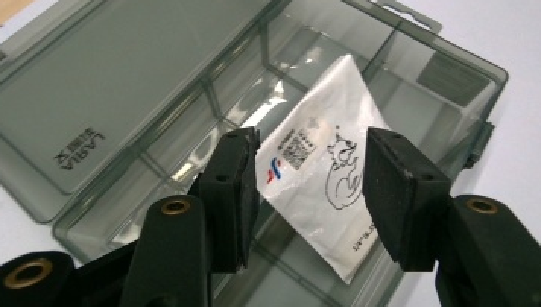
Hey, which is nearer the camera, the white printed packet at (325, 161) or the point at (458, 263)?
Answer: point at (458, 263)
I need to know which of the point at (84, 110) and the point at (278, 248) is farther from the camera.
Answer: point at (84, 110)
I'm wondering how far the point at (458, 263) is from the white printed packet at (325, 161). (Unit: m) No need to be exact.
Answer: 0.09
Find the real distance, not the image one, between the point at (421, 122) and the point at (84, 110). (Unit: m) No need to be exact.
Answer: 0.21
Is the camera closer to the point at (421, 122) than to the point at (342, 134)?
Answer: no
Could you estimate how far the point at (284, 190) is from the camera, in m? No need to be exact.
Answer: 0.14
